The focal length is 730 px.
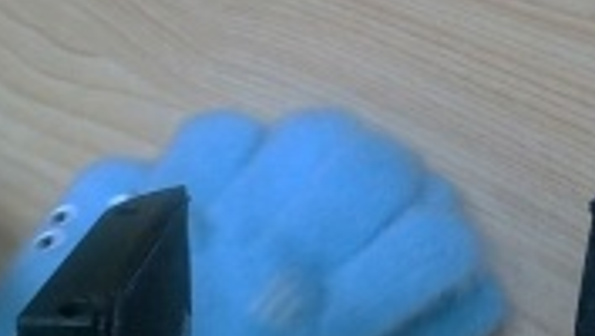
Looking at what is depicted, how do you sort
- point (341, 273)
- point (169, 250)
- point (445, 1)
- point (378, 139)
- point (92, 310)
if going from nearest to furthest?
point (92, 310) < point (169, 250) < point (341, 273) < point (378, 139) < point (445, 1)

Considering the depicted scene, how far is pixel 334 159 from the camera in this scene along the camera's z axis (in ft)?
0.478

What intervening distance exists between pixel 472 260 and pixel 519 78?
7.0 centimetres

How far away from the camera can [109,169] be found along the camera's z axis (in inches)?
6.78

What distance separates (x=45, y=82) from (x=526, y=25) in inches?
5.18

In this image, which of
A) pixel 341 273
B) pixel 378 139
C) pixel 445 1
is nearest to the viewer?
pixel 341 273

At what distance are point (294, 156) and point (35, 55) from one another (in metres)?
0.102

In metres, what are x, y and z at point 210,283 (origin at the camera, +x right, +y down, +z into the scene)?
(-0.016, 0.021, 0.134)

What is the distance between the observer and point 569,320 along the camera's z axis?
0.472 ft

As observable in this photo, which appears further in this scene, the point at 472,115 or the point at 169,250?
the point at 472,115

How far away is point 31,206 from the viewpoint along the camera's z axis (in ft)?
0.606

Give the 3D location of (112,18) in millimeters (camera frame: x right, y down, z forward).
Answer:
(-54, -44, 218)

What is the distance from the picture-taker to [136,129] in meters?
0.192

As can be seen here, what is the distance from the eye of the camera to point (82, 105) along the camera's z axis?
20.1cm

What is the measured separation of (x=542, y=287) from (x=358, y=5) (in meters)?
0.094

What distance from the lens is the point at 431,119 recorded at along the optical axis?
17.7 centimetres

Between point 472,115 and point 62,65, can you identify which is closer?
point 472,115

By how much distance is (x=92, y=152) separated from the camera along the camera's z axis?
191 mm

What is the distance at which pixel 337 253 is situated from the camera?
130 mm

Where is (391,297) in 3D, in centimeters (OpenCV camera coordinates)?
(1.6, 2.1, 12.0)

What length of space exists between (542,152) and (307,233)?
0.213 feet

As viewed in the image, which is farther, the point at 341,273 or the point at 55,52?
the point at 55,52
